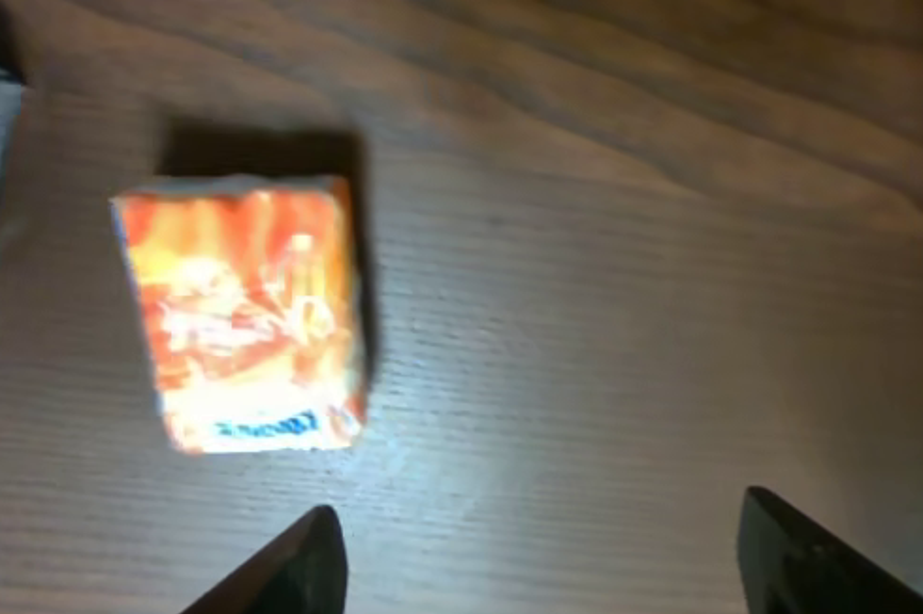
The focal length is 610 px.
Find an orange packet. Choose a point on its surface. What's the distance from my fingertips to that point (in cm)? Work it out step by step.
Where the fingertips would meet: pixel (526, 555), depth ≈ 9.5 cm
Orange packet: pixel (238, 242), depth ≈ 14.8 cm
Ahead = object depth - fingertip depth = 14.8 - 9.5 = 5.3 cm
Right of the fingertips ≈ -7.0 cm
Down from the fingertips ≈ -5.6 cm
Distance = √(ahead² + right² + down²) = √(5.3² + (-7.0)² + (-5.6)²) = 10.4 cm
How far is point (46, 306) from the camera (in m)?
0.176
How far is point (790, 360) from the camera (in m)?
0.215
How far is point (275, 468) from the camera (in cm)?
20.4
